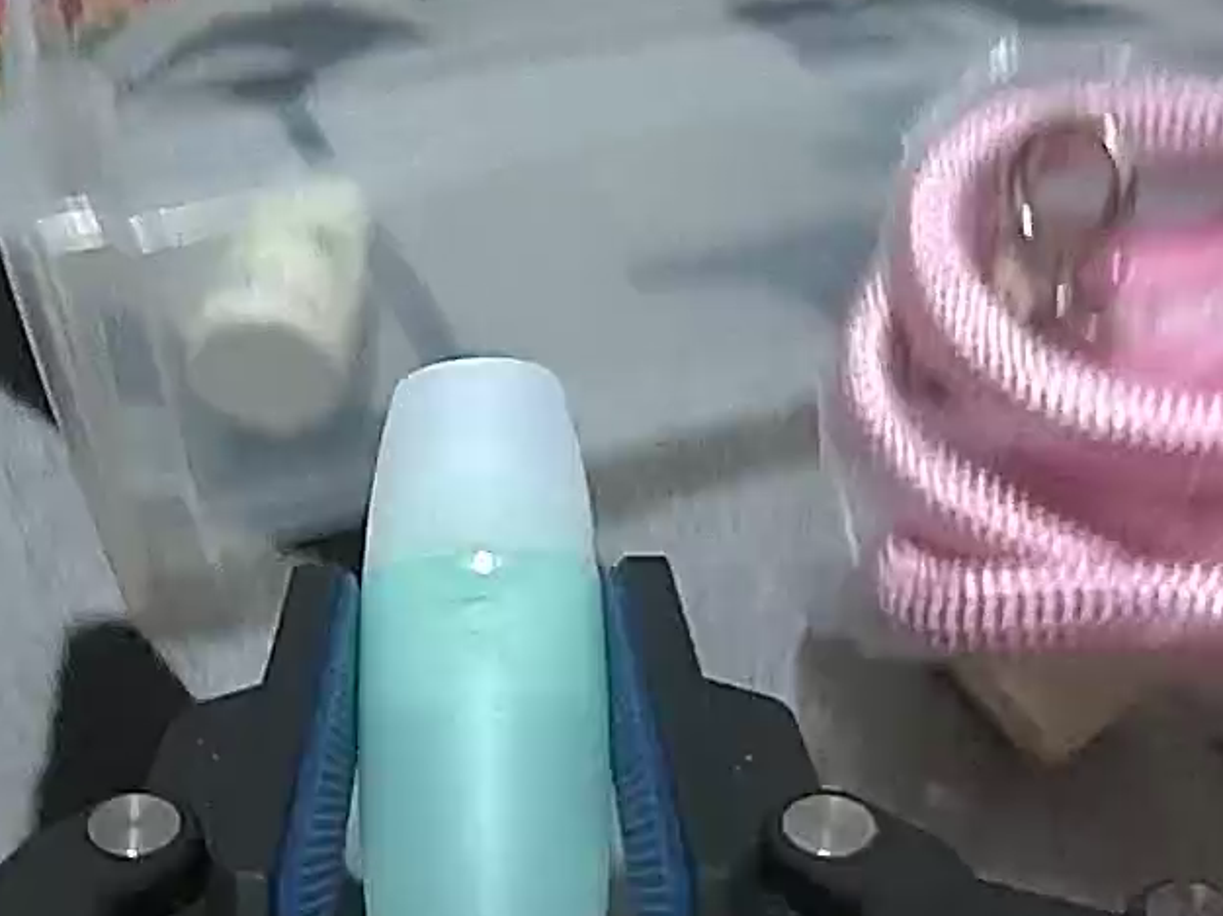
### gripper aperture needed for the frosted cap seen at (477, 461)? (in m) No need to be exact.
My estimate is 0.02 m.

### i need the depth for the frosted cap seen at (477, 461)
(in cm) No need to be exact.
The frosted cap seen at (477, 461) sits about 13 cm away.

